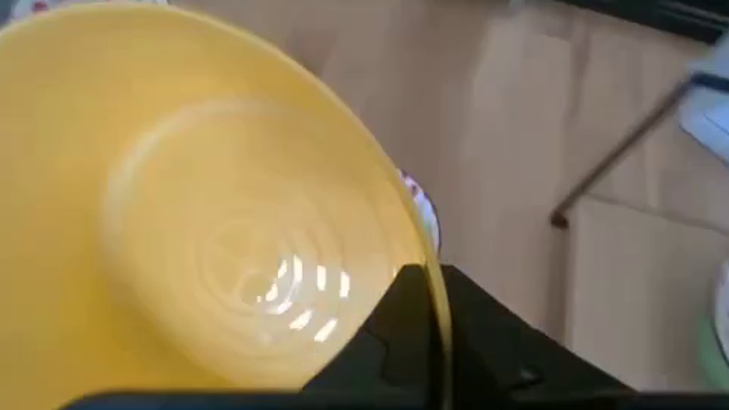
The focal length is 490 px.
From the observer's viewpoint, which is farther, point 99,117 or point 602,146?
point 602,146

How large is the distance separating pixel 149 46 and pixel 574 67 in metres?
0.598

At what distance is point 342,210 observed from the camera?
139 millimetres

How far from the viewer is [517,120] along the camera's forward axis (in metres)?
0.546

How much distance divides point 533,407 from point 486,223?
0.430 metres

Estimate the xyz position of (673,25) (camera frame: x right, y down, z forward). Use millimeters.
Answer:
(401, -233, 625)

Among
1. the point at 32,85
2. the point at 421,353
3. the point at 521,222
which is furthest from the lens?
the point at 521,222

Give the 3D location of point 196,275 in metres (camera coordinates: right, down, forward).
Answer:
(-0.052, 0.022, 0.153)

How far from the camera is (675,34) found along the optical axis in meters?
0.650

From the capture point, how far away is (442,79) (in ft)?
1.846

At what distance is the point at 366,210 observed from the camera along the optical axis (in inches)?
5.36

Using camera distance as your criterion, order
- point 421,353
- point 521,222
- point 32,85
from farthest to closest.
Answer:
point 521,222 > point 32,85 > point 421,353

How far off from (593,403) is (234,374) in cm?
13.4

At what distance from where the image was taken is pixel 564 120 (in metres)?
0.556

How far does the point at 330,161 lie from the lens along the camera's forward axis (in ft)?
0.443

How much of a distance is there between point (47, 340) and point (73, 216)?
0.037 m

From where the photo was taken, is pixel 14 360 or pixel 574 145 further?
pixel 574 145

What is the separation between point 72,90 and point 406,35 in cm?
51.3

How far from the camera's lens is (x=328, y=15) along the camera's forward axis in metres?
0.594

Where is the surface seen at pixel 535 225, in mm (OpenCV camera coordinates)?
(167, 20, 474)

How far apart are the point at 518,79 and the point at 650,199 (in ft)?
0.655

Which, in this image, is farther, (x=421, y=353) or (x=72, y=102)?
(x=72, y=102)

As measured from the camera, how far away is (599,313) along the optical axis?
0.396 meters
